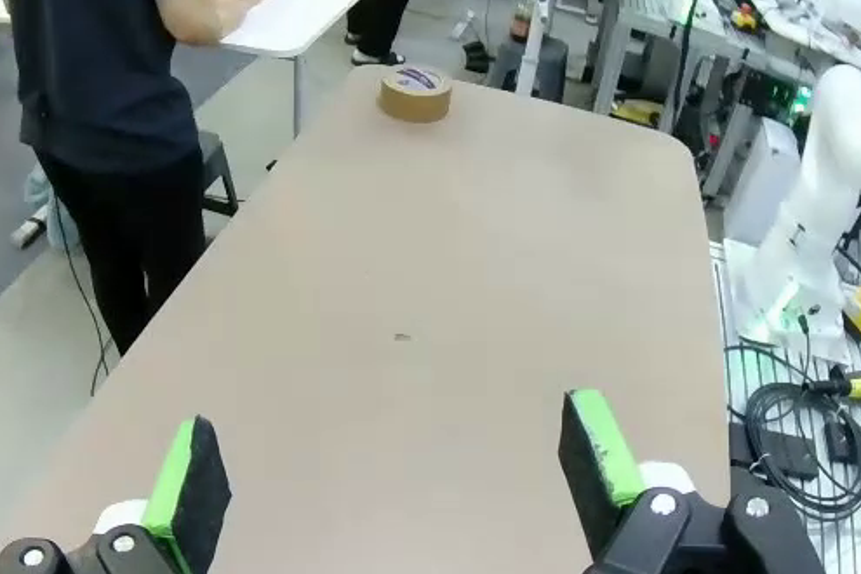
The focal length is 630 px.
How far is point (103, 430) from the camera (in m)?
0.515
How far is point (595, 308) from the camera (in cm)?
66.3
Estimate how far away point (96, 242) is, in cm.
121.5
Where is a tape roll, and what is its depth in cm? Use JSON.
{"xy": [414, 94], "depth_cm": 91.7}
